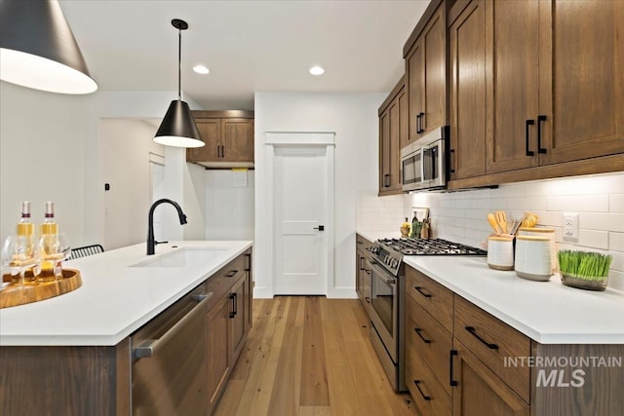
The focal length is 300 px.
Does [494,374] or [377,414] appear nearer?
[494,374]

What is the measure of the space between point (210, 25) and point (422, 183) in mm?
2189

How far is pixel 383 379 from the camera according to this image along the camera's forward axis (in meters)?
2.17

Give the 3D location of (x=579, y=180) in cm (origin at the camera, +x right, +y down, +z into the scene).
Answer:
(122, -12, 137)

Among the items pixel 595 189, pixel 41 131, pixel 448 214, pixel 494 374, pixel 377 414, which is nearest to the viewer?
pixel 494 374

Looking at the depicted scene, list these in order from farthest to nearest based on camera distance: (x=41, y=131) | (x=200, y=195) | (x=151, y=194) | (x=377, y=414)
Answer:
(x=151, y=194) → (x=200, y=195) → (x=41, y=131) → (x=377, y=414)

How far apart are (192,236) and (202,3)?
3.04m

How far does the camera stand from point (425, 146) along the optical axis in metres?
2.18

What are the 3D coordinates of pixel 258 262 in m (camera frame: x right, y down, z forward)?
(-0.70, 0.72, 3.97)

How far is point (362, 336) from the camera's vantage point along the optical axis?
2869 millimetres

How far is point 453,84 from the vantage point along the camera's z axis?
1.86 metres

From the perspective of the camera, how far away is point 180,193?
161 inches

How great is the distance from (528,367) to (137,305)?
1225 mm

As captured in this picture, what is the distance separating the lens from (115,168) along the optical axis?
441 centimetres

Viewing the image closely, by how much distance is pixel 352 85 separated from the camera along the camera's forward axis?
12.3 ft

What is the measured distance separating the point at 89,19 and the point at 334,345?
346cm

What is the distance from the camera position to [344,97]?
4.00 m

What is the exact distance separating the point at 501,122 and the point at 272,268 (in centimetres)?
318

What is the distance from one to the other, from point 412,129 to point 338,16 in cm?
109

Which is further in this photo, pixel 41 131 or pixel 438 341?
pixel 41 131

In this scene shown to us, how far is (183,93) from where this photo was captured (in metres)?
4.02

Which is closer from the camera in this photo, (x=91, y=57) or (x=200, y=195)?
(x=91, y=57)

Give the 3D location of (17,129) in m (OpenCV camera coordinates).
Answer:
(-3.07, -0.82, 3.12)
